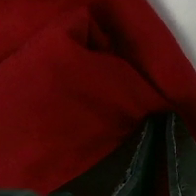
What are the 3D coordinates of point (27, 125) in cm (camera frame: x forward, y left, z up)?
(16.1, 2.7, -1.0)

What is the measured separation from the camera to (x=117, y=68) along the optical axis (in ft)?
0.462

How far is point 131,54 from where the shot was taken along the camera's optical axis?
139 millimetres

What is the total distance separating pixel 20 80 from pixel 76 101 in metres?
0.022

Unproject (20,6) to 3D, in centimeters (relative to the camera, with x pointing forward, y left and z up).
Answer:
(14.4, 2.7, 3.3)

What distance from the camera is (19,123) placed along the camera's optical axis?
0.528 feet

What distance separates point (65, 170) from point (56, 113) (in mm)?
28

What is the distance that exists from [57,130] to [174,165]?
0.241 feet

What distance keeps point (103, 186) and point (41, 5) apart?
81 mm

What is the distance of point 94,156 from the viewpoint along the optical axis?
162mm

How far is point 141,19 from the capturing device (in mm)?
131

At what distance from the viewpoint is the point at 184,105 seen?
0.140 metres

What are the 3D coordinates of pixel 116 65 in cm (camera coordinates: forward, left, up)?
(14.0, -0.7, 1.2)

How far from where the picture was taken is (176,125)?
0.415 ft

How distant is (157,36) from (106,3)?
2.1cm

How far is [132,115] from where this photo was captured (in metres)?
0.148

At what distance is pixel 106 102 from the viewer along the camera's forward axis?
0.148m

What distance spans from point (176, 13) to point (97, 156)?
67mm
